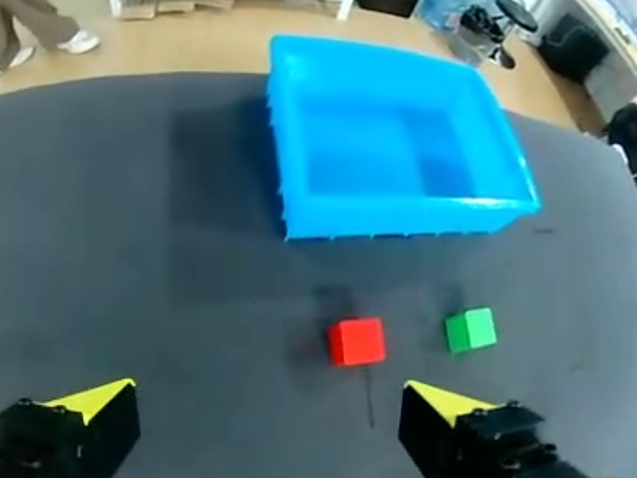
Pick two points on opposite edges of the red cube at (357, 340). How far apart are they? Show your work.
Real size ≈ 3.1 cm
Edges: (357, 318), (357, 364)
Size in pixels = 364 − 318 = 46 px
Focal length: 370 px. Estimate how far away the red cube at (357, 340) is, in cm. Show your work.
Distance from the camera = focal length × real size / size in pixels = 370 × 3.1 / 46 = 24.9 cm
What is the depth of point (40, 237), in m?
0.255
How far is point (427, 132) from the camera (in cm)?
34.7
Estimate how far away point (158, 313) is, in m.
0.250
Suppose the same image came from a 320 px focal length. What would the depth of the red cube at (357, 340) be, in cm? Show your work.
Distance from the camera = focal length × real size / size in pixels = 320 × 3.1 / 46 = 21.6 cm
